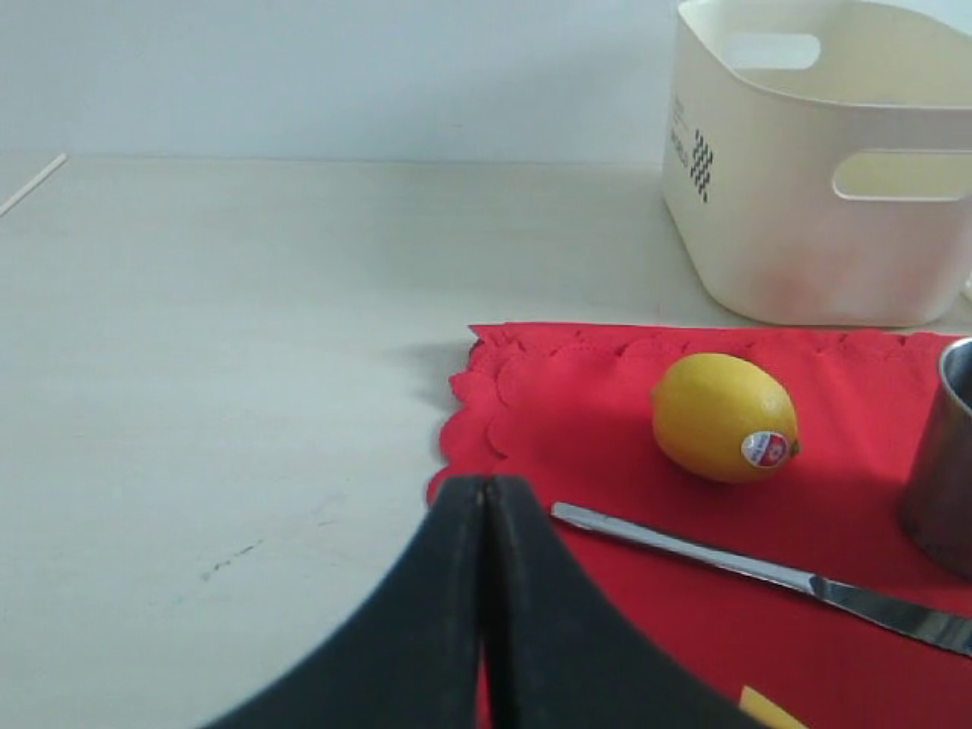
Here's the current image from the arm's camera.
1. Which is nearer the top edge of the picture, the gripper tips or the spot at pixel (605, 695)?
the gripper tips
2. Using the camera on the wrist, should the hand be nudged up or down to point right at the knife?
down
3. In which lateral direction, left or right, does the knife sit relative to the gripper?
right
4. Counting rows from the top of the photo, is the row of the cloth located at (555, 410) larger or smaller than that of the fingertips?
smaller
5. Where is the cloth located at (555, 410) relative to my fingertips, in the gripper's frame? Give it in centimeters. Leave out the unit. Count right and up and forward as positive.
[+3.7, -10.8, +25.7]
